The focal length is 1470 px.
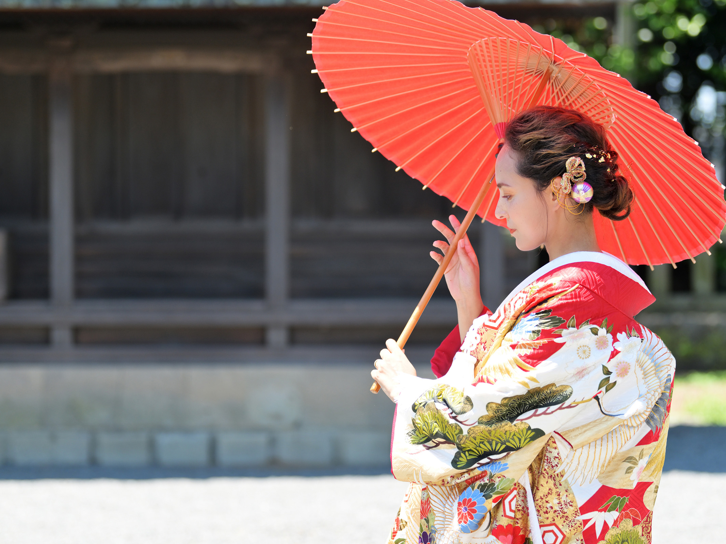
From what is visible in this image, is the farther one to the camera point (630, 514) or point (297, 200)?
point (297, 200)

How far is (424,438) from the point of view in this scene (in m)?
2.99

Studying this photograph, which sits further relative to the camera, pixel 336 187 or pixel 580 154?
pixel 336 187

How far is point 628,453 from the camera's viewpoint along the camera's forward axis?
3015mm

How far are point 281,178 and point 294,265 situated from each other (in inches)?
85.0

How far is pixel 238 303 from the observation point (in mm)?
12256

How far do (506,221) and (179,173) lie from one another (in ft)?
37.2

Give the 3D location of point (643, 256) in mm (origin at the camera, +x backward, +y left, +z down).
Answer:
(-3867, -739, -42)

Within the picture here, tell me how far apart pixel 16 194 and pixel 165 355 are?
3.08 m

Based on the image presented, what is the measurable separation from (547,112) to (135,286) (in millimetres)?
11320

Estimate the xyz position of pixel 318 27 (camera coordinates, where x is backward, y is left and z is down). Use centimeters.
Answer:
(-424, 13, -71)

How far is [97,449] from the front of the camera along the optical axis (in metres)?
11.5

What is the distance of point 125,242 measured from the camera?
1430 centimetres

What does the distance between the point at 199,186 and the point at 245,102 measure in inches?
37.7

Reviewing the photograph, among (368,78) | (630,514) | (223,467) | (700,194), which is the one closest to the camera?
(630,514)

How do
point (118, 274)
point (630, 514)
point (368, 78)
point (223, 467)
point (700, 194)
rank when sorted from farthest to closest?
point (118, 274), point (223, 467), point (368, 78), point (700, 194), point (630, 514)

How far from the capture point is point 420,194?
1494cm

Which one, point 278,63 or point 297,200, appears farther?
point 297,200

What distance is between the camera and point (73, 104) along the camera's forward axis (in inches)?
522

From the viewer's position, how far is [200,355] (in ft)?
40.5

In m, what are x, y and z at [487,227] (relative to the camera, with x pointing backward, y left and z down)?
(-12.06, -1.02, -0.37)

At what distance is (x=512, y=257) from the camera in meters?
12.7

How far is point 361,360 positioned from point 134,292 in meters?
2.83
